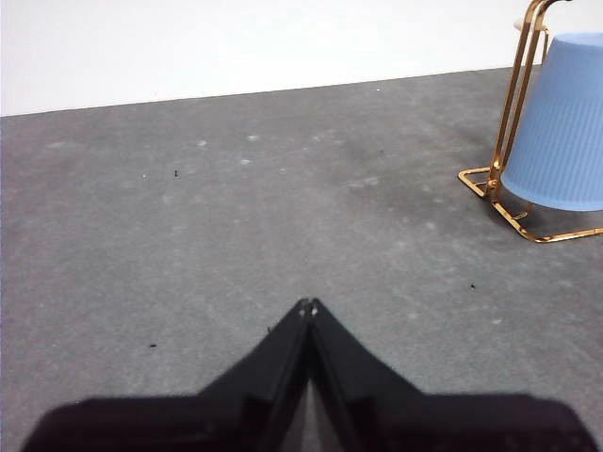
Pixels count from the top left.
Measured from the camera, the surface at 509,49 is 0.766 m away.
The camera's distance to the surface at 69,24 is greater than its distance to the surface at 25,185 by 0.152 m.
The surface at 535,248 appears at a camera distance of 0.346 m.
